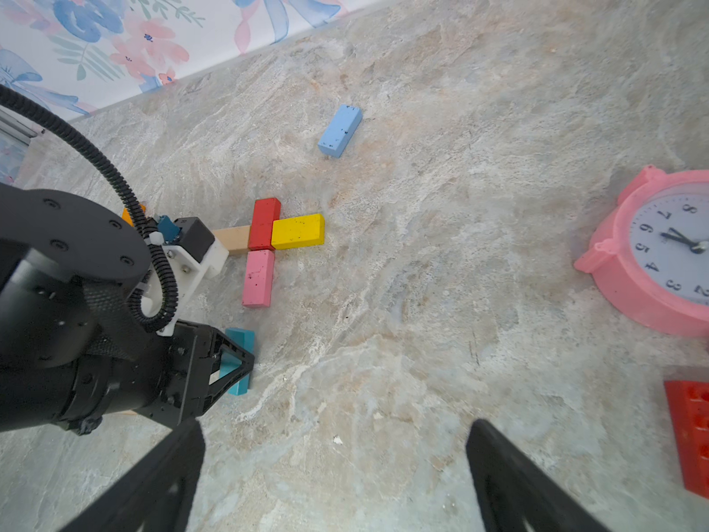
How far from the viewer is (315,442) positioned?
278 millimetres

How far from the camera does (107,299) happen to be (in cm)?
13.2

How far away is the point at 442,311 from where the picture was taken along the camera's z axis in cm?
28.6

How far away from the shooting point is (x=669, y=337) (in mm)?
239

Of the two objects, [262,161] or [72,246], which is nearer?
[72,246]

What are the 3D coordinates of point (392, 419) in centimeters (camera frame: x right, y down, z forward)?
(3.3, 12.7, 26.8)

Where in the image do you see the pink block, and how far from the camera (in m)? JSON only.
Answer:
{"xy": [258, 278], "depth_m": 0.334}

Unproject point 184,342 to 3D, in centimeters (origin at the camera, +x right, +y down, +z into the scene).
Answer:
(-12.6, 5.2, 21.3)

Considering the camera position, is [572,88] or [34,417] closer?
[34,417]

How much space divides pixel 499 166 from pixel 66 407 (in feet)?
1.286

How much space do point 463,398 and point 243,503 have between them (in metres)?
0.223

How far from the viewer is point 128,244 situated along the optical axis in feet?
0.486

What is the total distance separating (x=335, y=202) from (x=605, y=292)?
0.266 metres

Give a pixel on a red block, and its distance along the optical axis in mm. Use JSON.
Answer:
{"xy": [264, 222], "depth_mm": 357}

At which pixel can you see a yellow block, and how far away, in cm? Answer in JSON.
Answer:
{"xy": [298, 231], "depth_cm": 34.0}

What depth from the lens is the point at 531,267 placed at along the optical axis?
10.99 inches

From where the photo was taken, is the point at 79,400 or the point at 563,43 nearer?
the point at 79,400

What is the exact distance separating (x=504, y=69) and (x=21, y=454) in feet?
2.455

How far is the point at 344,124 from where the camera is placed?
0.371 metres

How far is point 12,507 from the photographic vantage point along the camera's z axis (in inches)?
13.40

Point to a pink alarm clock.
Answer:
[696,258]

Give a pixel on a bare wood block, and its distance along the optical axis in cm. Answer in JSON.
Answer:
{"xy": [233, 238], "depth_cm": 36.2}
